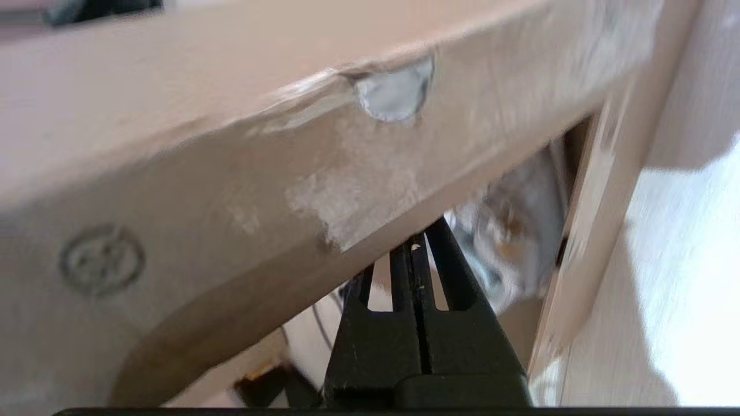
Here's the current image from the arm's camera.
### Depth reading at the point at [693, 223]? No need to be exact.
Around 0.27 meters.

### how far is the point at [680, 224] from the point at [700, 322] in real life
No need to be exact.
Estimated: 0.08 meters.

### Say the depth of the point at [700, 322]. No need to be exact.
Somewhere near 0.28 meters.

